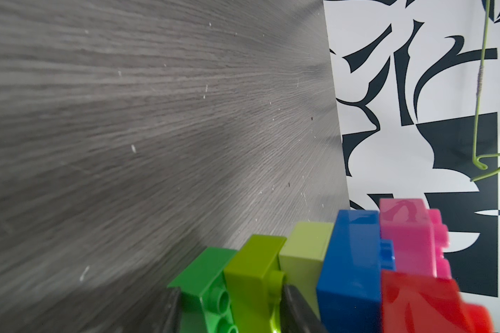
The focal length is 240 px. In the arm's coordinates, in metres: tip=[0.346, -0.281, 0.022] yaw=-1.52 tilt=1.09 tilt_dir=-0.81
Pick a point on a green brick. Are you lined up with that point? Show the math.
Green brick: at (206, 312)
Where the gripper would land if it went straight down: (222, 301)
Offset right in the picture ~ -0.019 m
Offset up in the picture ~ 0.004 m
Picture right, in the arm's axes = (cos(yaw), sin(yaw)) = (cos(-1.52), sin(-1.52)) = (0.051, -0.999)
Picture up, in the arm's axes = (-sin(yaw), cos(yaw)) = (0.999, 0.051)
Move = offset right * picture right + offset up * picture up = -0.019 * (0.051, -0.999) + 0.004 * (0.999, 0.051) = (0.003, 0.019) m
New position = tip + move = (0.346, -0.281) + (0.003, 0.019) = (0.349, -0.262) m
Distance to move = sqrt(0.003**2 + 0.019**2) = 0.019 m
Lined up (within 0.02 m)? 0.019 < 0.02, so yes
